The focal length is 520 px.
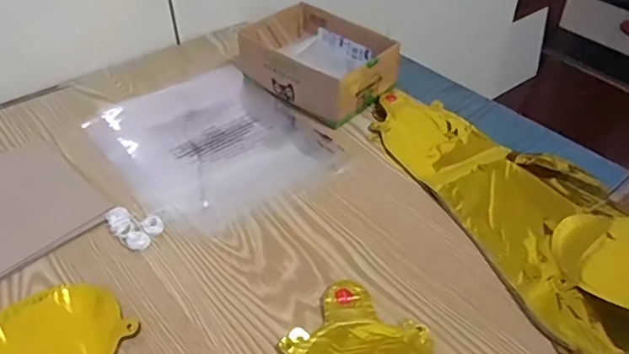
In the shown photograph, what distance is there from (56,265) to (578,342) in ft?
1.538

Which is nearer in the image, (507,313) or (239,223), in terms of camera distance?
(507,313)

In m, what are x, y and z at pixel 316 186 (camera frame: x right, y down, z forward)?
(0.002, 0.011, 0.576)

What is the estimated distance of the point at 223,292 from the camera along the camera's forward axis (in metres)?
0.473

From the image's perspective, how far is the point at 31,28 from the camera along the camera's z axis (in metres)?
0.679

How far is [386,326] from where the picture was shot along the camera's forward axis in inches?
17.39

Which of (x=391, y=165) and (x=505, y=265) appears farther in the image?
(x=391, y=165)

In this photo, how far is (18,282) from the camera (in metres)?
0.482

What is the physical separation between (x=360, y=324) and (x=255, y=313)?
9.1 cm

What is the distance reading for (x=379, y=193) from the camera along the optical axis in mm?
567

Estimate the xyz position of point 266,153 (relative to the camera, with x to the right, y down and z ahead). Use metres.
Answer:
(-0.057, -0.027, 0.614)

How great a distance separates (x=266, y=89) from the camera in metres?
0.707

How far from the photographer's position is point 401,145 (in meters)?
0.623

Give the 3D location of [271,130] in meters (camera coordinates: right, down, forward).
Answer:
(-0.054, -0.058, 0.646)

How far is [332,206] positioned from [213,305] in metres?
0.164

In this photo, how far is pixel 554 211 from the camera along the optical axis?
21.12 inches

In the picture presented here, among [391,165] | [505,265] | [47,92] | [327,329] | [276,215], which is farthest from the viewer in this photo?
[47,92]

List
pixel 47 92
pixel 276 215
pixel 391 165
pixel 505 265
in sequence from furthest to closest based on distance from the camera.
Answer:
pixel 47 92 > pixel 391 165 > pixel 276 215 > pixel 505 265

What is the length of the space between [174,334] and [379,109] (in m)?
0.375

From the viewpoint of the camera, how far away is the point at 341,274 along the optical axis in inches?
19.19

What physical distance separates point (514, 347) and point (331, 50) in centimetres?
46.3

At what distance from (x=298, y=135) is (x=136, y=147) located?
193mm
